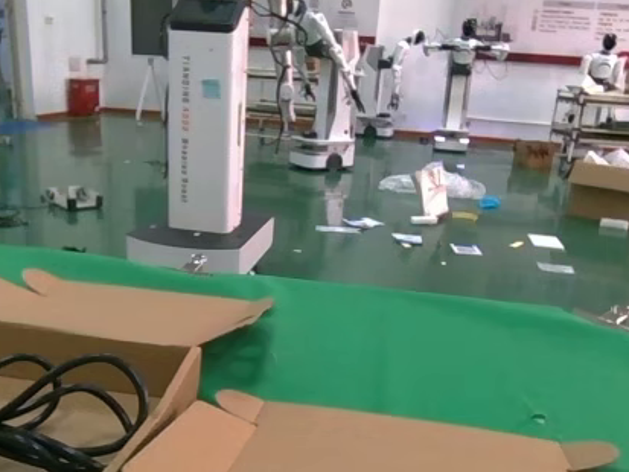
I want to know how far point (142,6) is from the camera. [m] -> Roughly 6.84 m.
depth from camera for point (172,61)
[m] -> Depth: 2.48 m.
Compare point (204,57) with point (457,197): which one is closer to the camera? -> Point (204,57) is nearer the lens.
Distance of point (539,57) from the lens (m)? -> Around 6.63 m.
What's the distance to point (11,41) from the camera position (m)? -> Approximately 6.46 m.
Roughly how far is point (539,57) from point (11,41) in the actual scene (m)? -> Just about 5.73 m.
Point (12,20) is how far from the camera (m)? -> Around 6.40 m.
